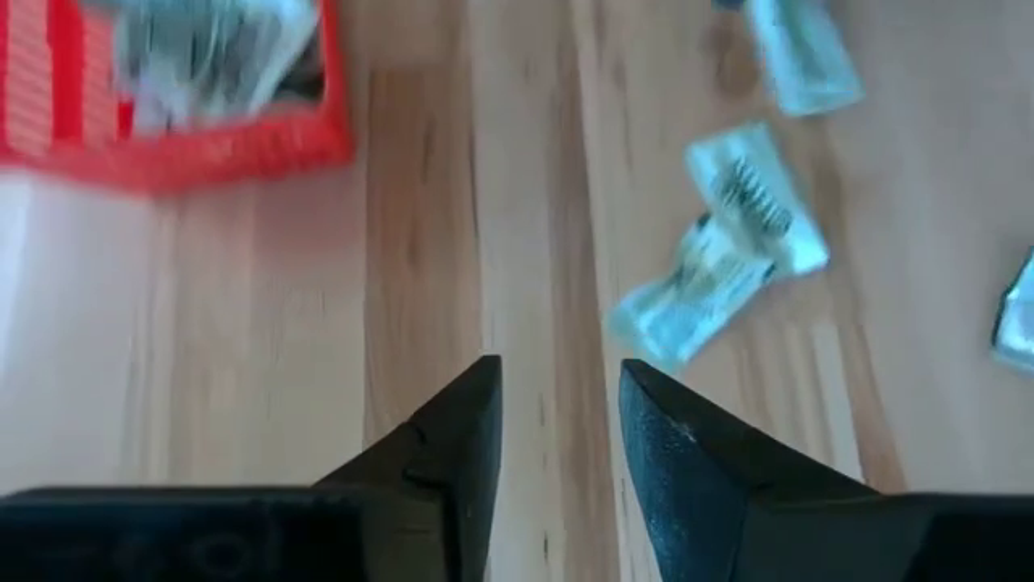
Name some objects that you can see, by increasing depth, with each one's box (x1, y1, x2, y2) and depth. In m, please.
- red plastic basket: [0, 0, 352, 196], 0.180 m
- light blue plastic packet: [79, 0, 320, 134], 0.188 m
- light blue plastic packet: [609, 123, 829, 373], 0.197 m
- light blue plastic packet: [745, 0, 864, 116], 0.212 m

